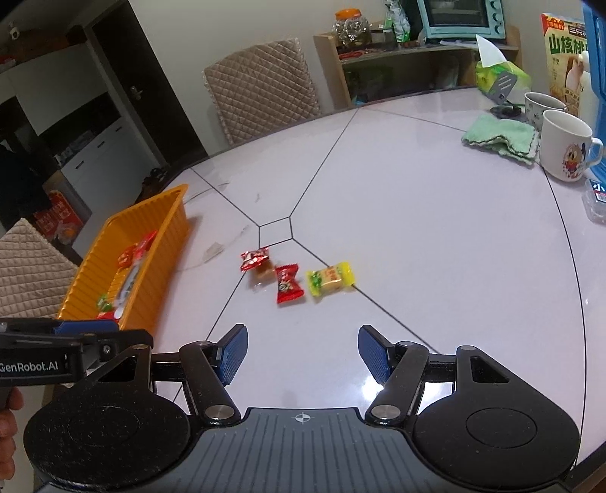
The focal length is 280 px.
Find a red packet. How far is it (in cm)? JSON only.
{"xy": [289, 290], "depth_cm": 28.6}
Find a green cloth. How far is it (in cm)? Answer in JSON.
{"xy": [514, 139], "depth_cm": 31.2}
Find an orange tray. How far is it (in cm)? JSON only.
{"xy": [146, 290], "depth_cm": 30.4}
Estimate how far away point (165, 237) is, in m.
0.358
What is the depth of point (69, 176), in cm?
158.5
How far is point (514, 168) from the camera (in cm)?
31.2
